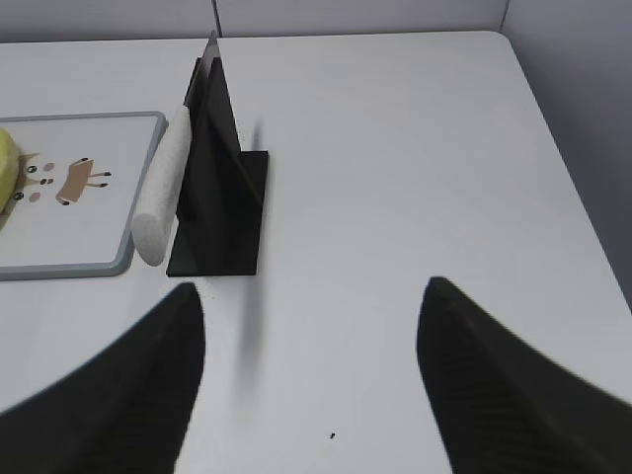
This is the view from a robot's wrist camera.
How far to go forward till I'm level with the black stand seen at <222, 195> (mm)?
About 299 mm.

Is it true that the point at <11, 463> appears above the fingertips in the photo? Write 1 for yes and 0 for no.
0.

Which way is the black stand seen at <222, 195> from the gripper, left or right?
Left.

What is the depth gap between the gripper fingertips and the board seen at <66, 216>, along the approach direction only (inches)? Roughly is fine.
About 13 in.

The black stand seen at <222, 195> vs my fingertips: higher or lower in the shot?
Higher.

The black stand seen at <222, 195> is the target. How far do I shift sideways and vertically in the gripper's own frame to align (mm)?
Left 74 mm, down 84 mm.

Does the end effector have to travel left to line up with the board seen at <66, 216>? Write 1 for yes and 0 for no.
1

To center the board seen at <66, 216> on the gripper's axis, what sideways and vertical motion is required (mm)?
Left 229 mm, down 117 mm.

